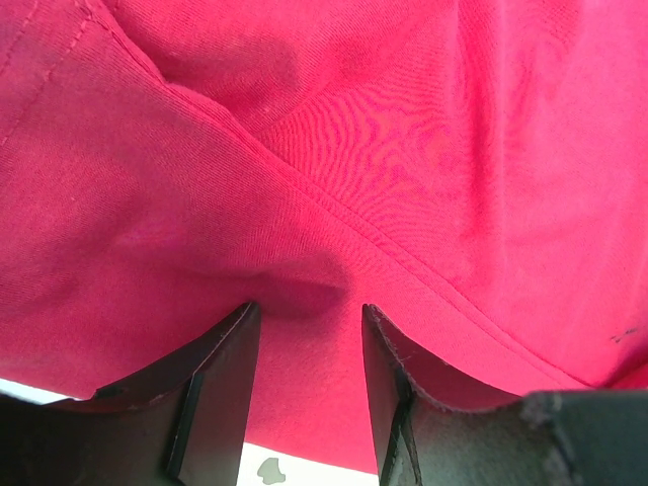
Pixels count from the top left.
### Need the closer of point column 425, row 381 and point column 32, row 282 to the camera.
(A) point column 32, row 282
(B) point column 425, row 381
B

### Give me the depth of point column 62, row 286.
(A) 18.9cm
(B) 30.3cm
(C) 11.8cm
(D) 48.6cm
C

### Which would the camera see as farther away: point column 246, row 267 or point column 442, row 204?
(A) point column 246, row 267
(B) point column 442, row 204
B

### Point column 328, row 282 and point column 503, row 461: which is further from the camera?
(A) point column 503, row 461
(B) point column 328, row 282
B

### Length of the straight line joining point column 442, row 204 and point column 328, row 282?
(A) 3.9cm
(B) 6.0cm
B

